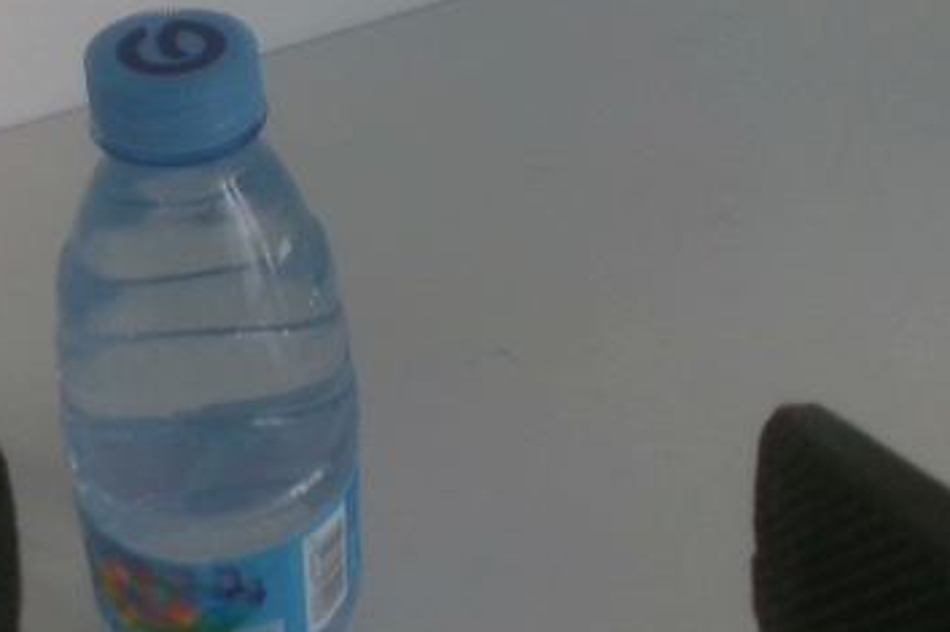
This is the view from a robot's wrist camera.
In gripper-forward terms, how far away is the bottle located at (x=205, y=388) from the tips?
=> 3.9in
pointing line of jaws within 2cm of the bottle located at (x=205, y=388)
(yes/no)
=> no
